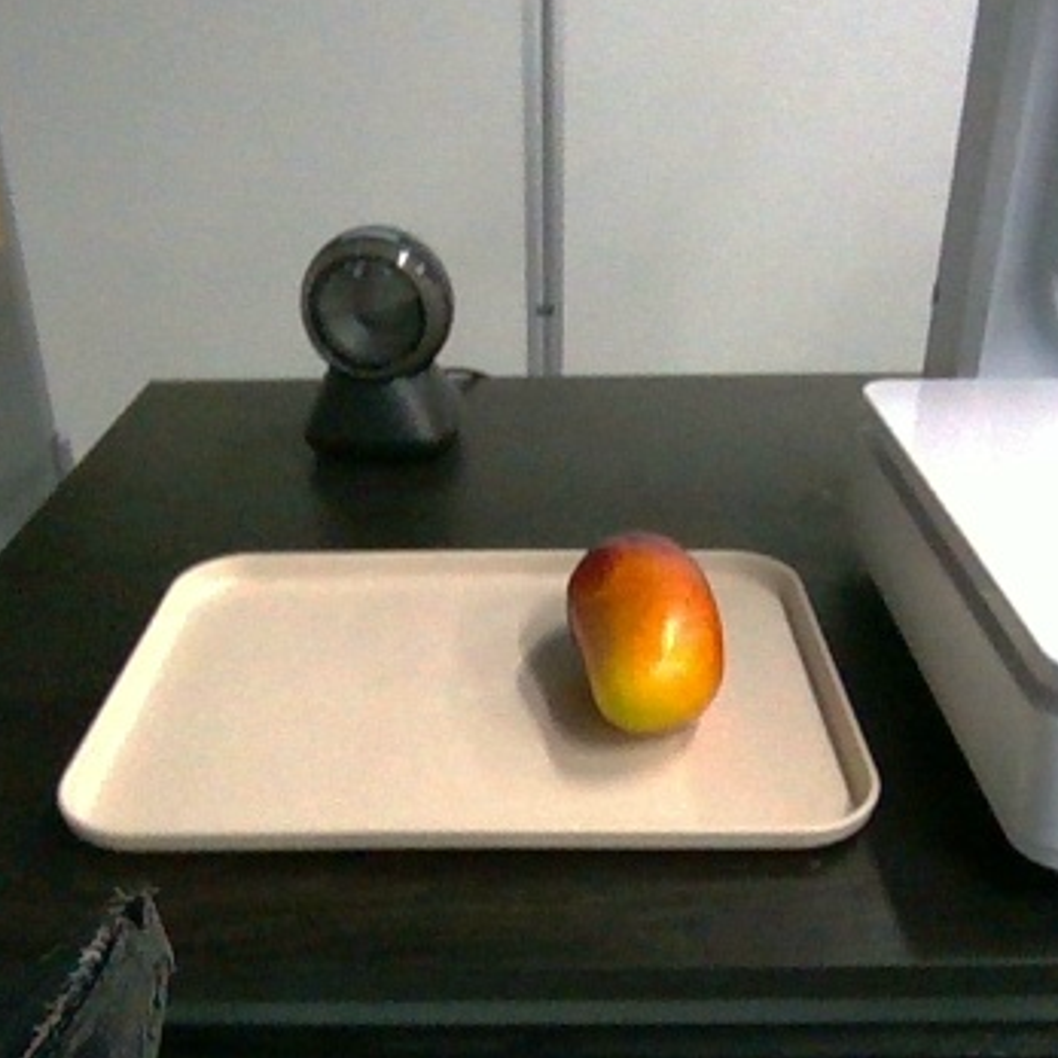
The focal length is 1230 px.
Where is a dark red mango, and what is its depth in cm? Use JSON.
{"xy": [647, 632], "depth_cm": 46.7}
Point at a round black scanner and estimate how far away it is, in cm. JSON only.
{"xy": [382, 333], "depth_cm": 73.2}
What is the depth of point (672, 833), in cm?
42.4
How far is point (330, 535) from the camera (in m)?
0.666
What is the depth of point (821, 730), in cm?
49.0
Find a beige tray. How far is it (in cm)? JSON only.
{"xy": [330, 733], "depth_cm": 49.7}
